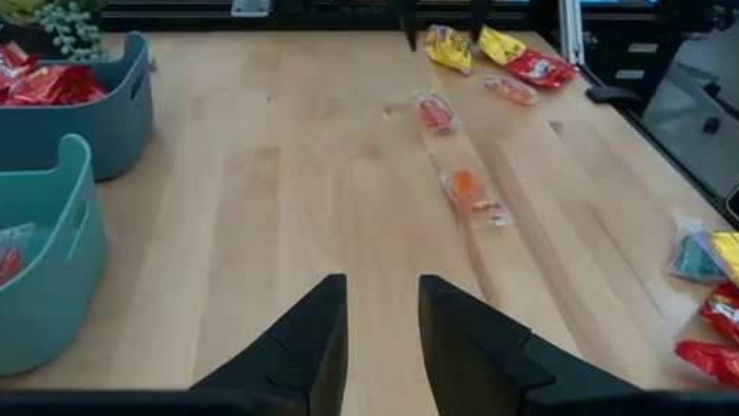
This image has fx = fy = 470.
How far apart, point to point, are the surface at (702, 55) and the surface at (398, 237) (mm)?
Around 3320mm.
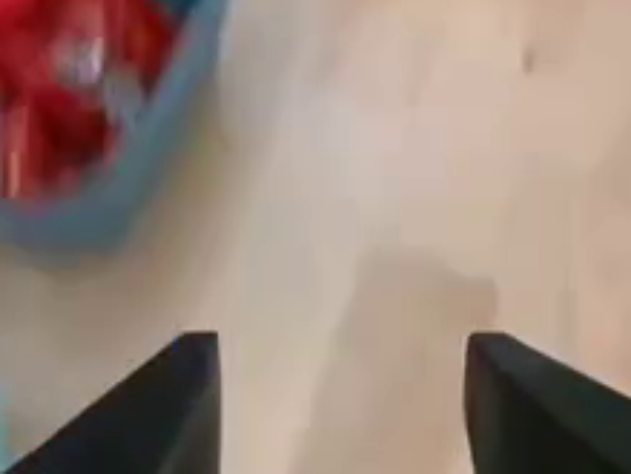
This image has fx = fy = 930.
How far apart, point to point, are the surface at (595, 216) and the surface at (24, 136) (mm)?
Around 194mm.
